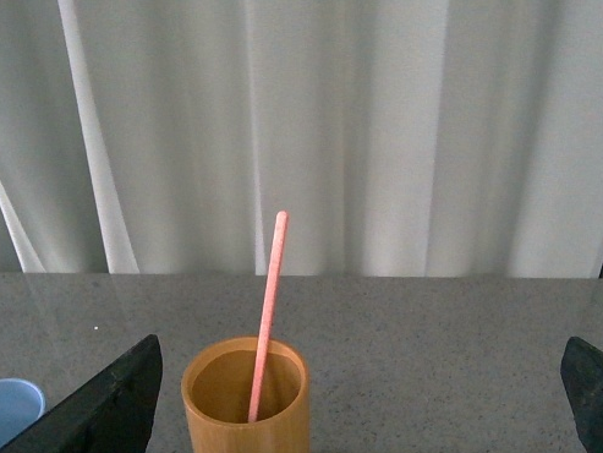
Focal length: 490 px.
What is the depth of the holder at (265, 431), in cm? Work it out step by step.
Real size ≈ 7.6 cm
Edges: (190, 433), (309, 431)
Apparent size = √((309 − 190)² + (433 − 431)²) = 119 px
Depth = focal length × real size / apparent size = 490 × 7.6 / 119 = 31.3 cm
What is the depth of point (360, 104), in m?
0.55
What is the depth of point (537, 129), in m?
0.55
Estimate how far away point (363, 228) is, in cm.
63.2
